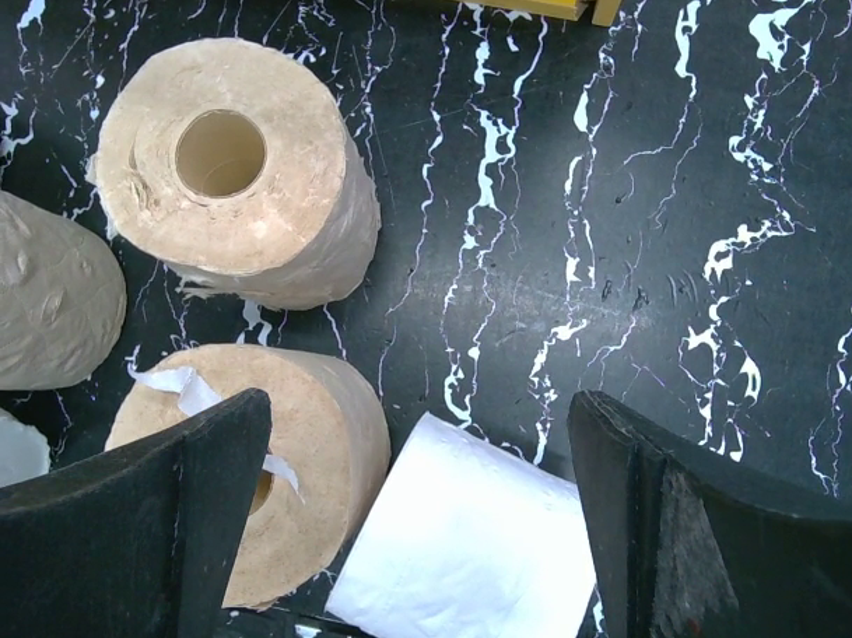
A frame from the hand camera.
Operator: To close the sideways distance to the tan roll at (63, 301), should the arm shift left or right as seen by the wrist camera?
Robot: left
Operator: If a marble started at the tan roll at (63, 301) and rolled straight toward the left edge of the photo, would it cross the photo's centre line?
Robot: no
